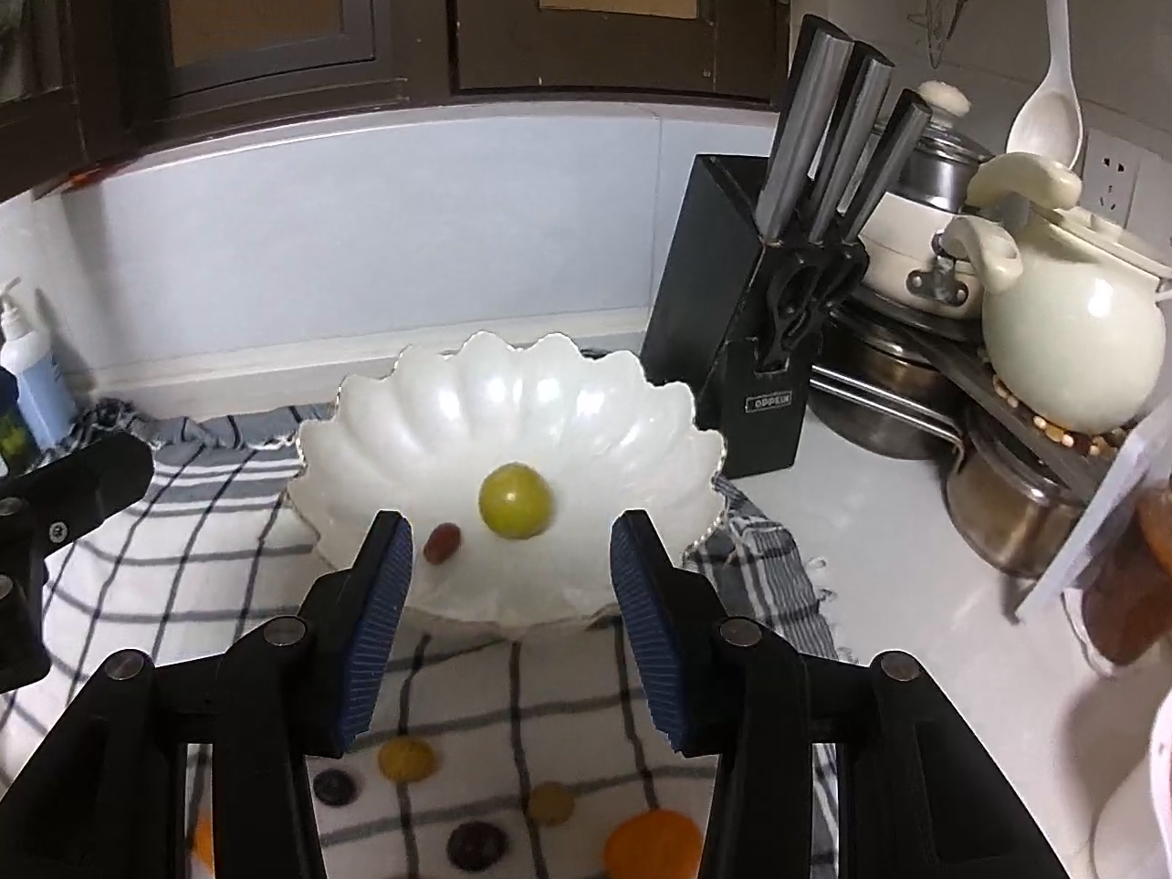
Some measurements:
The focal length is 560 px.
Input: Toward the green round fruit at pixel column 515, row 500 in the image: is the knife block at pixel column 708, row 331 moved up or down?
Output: down
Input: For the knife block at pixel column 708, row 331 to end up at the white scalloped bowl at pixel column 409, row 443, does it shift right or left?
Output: left
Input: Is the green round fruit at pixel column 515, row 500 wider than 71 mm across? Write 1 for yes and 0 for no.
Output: 0
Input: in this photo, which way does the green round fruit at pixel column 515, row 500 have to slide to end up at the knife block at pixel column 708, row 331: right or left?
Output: right
